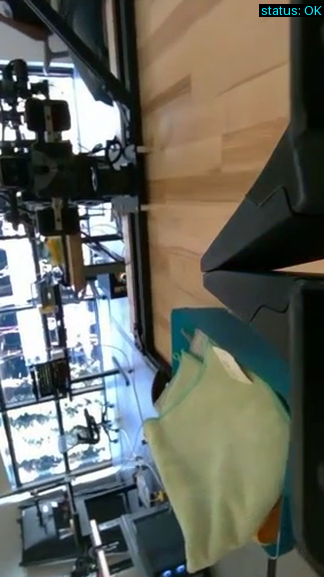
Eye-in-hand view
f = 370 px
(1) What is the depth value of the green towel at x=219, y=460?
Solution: roughly 0.396 metres
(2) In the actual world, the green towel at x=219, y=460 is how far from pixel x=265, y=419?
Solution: roughly 0.076 metres
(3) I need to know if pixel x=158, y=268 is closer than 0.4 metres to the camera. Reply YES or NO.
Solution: NO
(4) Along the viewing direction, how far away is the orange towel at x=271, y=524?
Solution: roughly 0.355 metres
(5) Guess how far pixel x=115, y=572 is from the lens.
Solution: roughly 3.143 metres
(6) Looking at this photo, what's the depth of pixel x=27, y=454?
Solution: roughly 4.396 metres
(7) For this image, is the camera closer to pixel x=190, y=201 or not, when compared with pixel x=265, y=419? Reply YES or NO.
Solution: NO
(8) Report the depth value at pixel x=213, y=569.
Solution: roughly 2.851 metres
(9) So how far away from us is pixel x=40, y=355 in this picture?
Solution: roughly 4.257 metres
